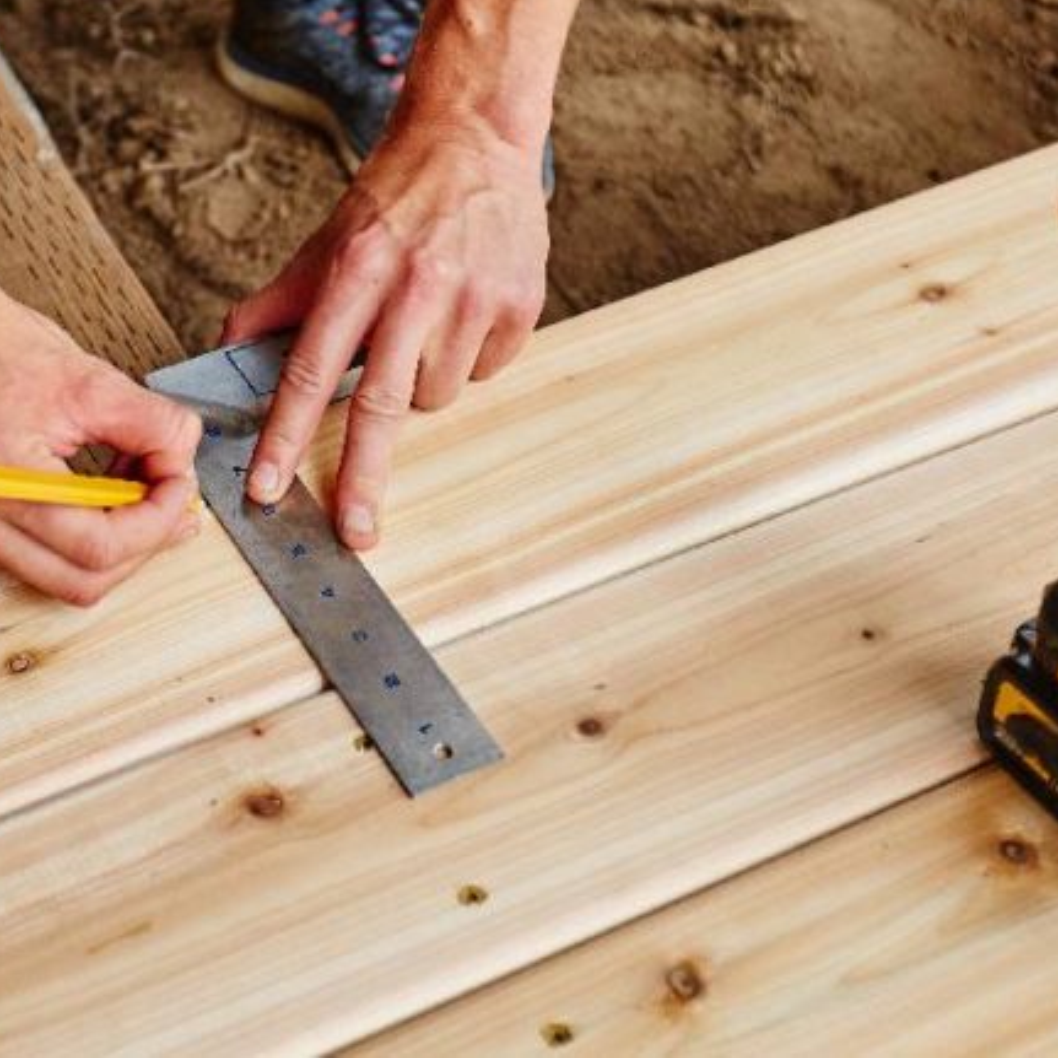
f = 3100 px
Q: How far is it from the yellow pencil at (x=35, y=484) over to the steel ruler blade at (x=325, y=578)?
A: About 4.4 inches.
